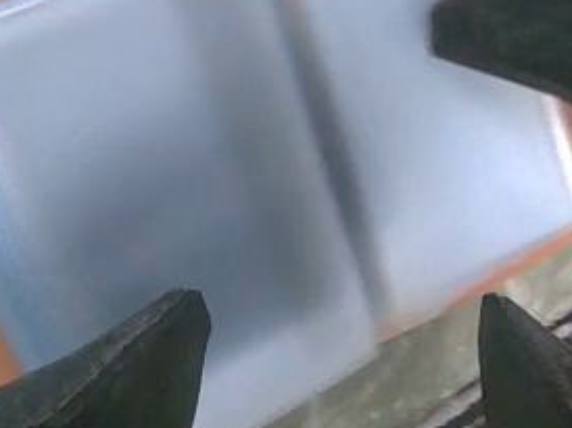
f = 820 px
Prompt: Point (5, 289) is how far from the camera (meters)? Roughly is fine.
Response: Approximately 0.16 m.

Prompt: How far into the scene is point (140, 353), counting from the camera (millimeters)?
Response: Approximately 130 mm.

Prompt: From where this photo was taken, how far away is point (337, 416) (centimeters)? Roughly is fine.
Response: The depth is 20 cm.

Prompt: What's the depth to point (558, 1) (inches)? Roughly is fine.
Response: Approximately 6 in.

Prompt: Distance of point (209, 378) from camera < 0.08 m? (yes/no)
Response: No

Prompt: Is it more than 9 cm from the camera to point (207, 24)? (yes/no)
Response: Yes

